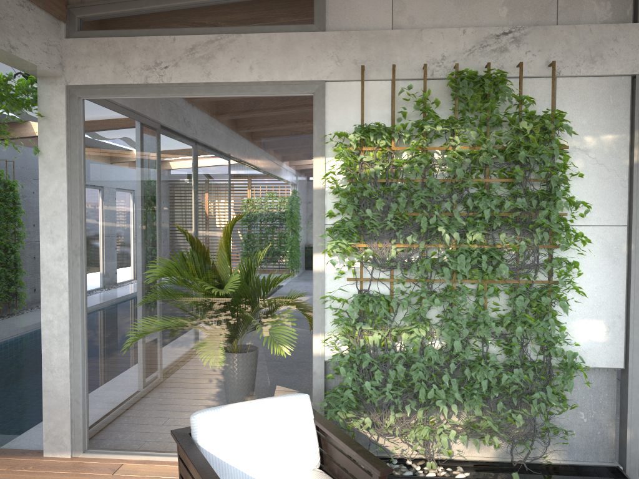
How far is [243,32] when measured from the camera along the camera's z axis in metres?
3.76

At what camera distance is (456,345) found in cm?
351

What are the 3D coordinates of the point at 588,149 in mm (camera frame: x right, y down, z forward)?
(1752, -584, 3610)

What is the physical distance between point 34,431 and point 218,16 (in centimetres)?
359

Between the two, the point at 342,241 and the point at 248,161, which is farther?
the point at 248,161

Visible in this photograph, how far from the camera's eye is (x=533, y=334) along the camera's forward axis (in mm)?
3499

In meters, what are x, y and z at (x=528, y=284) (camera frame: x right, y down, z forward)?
(1.33, 0.29, 3.53)

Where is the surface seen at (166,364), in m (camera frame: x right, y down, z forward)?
(-1.09, 0.89, 3.94)

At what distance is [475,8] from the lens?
363cm

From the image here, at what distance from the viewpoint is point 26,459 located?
12.9 feet

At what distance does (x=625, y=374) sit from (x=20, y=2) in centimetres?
453

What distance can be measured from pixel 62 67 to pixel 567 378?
156 inches

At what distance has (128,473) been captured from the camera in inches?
147

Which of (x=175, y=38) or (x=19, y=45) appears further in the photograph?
(x=175, y=38)

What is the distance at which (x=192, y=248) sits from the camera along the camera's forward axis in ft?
12.8

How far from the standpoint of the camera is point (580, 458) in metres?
3.76

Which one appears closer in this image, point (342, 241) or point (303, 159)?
point (342, 241)

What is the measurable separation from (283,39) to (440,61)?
1056mm

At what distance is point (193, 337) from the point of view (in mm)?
3914

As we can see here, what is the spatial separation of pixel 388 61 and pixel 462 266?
1.43 meters

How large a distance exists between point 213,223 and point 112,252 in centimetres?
77
